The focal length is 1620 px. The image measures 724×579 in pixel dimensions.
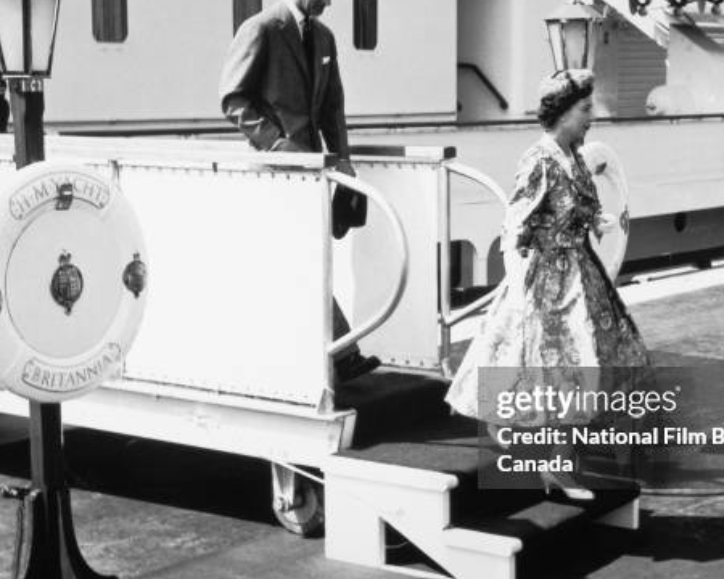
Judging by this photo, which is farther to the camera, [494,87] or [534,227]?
[494,87]

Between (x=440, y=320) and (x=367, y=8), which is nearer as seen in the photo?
(x=440, y=320)

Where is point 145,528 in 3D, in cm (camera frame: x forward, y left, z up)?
(724, 97, -107)

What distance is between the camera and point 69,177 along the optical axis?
18.5ft

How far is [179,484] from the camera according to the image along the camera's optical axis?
8.02 meters

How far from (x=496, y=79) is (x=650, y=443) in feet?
43.5

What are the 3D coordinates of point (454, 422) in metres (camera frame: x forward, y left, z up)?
(7.27, -0.42, -0.60)

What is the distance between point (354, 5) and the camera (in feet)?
59.6

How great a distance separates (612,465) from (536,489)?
45.9 inches

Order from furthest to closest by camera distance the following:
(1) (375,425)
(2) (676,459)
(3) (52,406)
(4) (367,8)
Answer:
(4) (367,8) > (2) (676,459) > (1) (375,425) > (3) (52,406)

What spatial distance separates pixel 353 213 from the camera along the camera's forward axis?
722 cm

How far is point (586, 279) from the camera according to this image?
6657mm

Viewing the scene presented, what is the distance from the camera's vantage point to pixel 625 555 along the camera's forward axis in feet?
21.7

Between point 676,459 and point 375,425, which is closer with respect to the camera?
point 375,425

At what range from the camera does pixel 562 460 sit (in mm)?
6648

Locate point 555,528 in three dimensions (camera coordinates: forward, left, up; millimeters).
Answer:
(6422, -773, -952)

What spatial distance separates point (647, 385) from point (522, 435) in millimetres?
658

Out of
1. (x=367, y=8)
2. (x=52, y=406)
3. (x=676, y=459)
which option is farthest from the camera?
(x=367, y=8)

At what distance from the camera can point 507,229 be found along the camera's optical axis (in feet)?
21.8

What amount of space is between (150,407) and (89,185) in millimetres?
1926

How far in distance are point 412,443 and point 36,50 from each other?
239 centimetres

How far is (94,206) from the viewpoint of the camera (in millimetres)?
5733

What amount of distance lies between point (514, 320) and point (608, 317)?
1.31 ft
